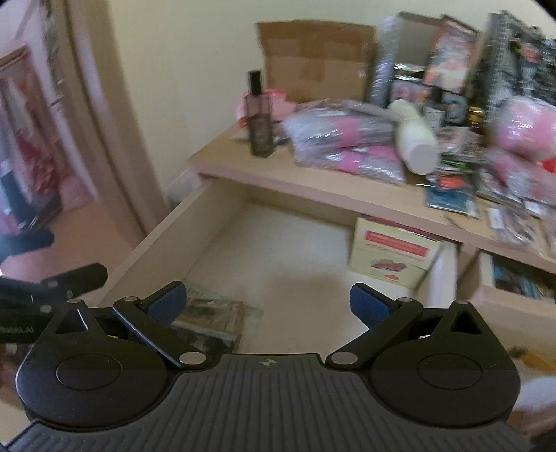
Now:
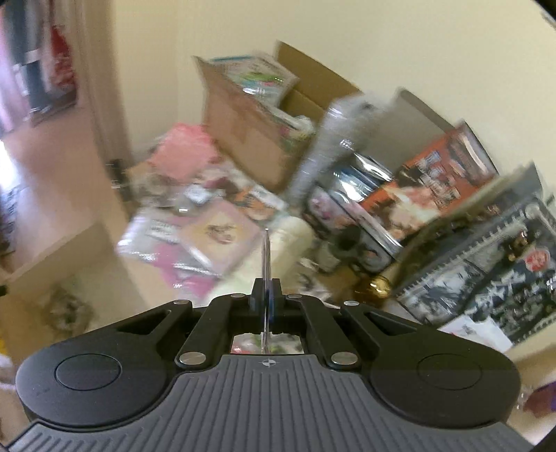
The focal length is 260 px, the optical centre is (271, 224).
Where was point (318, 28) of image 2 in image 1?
out of view
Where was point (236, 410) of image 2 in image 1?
on the gripper
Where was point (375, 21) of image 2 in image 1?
out of view
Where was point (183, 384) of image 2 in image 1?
on the gripper
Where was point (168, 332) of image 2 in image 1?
on the gripper
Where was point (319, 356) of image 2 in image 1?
on the gripper
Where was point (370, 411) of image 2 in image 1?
on the gripper
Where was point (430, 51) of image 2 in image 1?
out of view
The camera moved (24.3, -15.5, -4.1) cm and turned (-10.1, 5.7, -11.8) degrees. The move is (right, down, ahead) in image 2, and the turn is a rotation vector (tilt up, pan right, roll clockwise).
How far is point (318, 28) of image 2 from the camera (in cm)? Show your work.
In image 1: out of view, so can't triangulate
Depth ≈ 32.2 cm
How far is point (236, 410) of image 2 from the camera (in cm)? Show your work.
In image 1: it moves with the camera, so can't triangulate
Depth ≈ 4.0 cm
